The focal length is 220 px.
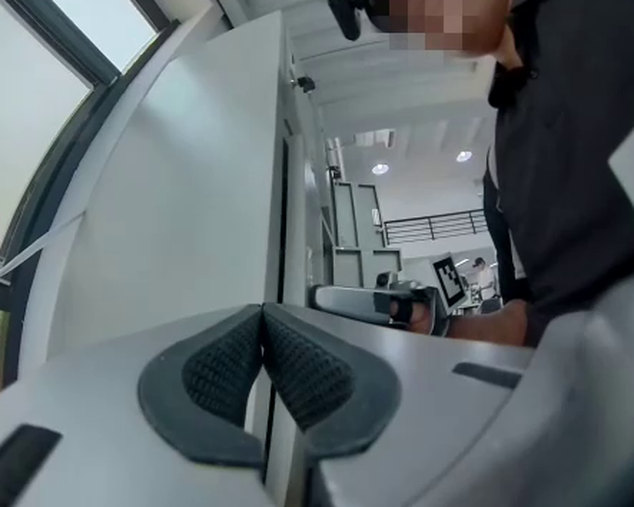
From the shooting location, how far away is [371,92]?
166.4 centimetres

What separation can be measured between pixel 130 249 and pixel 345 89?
2.085 meters

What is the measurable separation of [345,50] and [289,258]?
187.7 cm

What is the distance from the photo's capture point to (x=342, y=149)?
5877mm

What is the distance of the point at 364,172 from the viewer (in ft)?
22.808

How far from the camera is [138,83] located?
1.415ft

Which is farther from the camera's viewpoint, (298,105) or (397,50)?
(397,50)

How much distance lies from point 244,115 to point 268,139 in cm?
7.1

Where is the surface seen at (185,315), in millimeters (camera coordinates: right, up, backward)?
(-118, -63, -178)

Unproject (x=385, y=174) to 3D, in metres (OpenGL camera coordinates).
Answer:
(2.503, 2.684, -7.348)

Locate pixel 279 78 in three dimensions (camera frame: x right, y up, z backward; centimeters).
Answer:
(-4.3, 26.0, -25.3)

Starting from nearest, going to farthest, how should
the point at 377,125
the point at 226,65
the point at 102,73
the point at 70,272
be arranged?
1. the point at 70,272
2. the point at 226,65
3. the point at 102,73
4. the point at 377,125

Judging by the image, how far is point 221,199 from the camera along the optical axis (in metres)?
0.204

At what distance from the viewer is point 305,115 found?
41.2 cm

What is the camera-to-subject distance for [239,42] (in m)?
0.320

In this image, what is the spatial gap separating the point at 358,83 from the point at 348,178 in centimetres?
565.2

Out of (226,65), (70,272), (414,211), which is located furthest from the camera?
(414,211)

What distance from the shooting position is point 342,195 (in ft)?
3.775

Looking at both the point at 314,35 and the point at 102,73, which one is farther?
the point at 314,35

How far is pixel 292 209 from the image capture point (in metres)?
0.221

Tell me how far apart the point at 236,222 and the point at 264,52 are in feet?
1.129

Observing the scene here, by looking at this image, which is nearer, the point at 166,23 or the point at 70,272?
the point at 70,272

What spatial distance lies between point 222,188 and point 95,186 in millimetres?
376
